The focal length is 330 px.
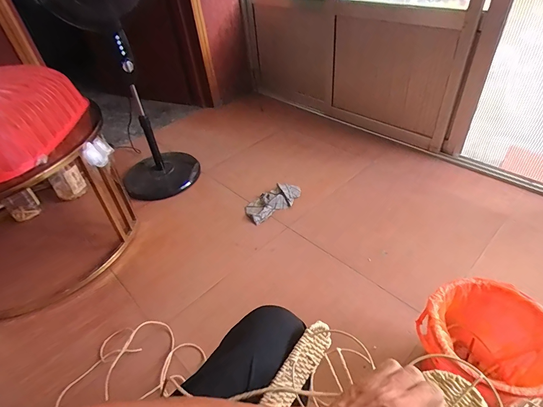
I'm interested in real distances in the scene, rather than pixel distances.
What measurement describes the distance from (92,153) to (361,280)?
922mm

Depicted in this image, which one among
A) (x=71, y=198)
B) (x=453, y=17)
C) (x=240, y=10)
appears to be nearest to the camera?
(x=453, y=17)

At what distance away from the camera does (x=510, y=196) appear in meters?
1.322

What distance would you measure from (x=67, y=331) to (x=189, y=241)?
0.488m

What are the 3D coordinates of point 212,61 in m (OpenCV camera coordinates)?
(-0.375, -0.901, 2.088)

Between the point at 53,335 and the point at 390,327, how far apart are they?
3.296 feet

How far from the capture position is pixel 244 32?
212.0 cm

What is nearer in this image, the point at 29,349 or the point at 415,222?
the point at 29,349

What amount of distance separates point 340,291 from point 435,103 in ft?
3.180

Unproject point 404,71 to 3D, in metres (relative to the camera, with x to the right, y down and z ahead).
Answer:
(0.604, -0.600, 1.498)

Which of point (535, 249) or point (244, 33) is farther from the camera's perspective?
point (244, 33)

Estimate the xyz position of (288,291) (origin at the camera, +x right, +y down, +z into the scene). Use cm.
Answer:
(5.6, 29.3, 109.4)

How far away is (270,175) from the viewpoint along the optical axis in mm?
1524

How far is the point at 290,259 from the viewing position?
1174mm

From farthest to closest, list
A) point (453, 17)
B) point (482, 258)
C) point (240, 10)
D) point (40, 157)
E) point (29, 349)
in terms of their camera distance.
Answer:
point (240, 10), point (453, 17), point (482, 258), point (29, 349), point (40, 157)

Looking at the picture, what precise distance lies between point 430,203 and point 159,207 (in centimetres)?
114.6

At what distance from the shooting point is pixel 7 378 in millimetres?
931

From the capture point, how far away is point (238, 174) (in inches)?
61.40

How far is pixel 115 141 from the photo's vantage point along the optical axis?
1885 mm

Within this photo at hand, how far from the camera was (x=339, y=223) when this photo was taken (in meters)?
1.313

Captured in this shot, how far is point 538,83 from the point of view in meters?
1.792

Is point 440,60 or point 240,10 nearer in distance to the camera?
point 440,60

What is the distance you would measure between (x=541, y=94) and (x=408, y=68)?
0.866 meters
